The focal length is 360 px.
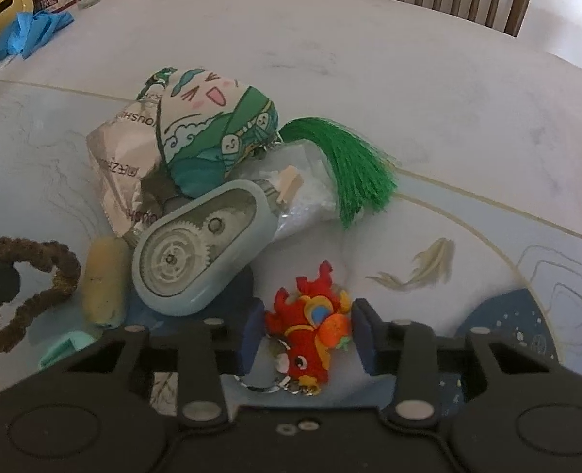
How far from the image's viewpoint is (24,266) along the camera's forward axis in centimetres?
19.5

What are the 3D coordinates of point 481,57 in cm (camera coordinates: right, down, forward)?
(19.3, -18.2, 29.8)

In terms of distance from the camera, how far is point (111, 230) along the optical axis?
0.21 m

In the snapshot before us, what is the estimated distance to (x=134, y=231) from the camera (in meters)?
0.19

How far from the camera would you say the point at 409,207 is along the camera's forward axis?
7.99 inches

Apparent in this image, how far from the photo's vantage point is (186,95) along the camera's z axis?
172 mm

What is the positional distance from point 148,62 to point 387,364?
353 millimetres

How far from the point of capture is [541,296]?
16.5 centimetres

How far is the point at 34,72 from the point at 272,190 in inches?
16.99

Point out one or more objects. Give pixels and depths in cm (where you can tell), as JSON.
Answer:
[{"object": "metal ring", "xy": [264, 382]}, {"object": "foil snack bag", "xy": [119, 168], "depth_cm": 19.1}, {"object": "table", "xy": [414, 86], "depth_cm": 27.0}, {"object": "yellow roll", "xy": [104, 285], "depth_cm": 16.7}, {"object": "green tassel", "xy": [351, 163], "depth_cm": 18.4}, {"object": "stuffed pouch", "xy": [216, 124], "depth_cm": 17.3}]

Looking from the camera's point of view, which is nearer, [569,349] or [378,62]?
[569,349]

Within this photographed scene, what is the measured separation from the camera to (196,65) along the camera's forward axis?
0.30 m

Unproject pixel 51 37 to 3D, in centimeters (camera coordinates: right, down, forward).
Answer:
(-39.1, -31.1, 41.8)

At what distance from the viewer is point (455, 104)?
256 millimetres

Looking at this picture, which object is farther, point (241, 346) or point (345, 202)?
point (345, 202)

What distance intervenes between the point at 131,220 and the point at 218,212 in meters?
0.06

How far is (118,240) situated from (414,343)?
16.2 centimetres

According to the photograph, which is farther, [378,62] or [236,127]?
[378,62]
